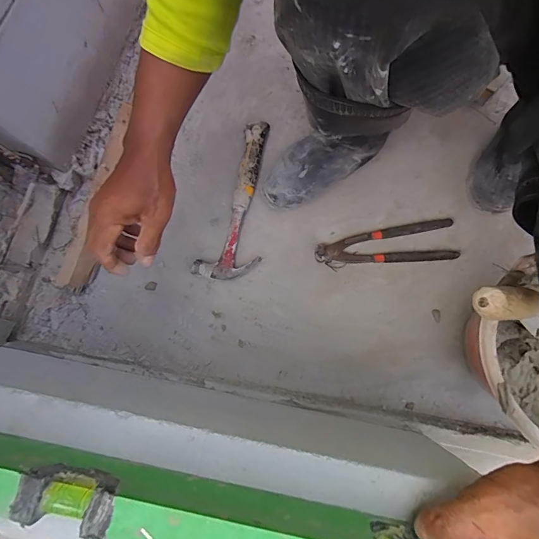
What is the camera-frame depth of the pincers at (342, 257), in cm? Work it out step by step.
Edges: (320, 262), (457, 251)
Physical span parallel to the image plane ≈ 21.8 cm
Span in pixels = √((457 − 320)² + (262 − 251)²) = 137 px
Focal length ≈ 350 px
Depth = focal length × physical span ÷ span in pixels = 350 × 21.8 ÷ 137 = 55.7 cm
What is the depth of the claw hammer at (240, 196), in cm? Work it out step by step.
Edges: (267, 123), (207, 278)
Physical span parallel to the image plane ≈ 27.2 cm
Span in pixels = √((267 − 207)² + (278 − 123)²) = 166 px
Depth = focal length × physical span ÷ span in pixels = 350 × 27.2 ÷ 166 = 57.3 cm
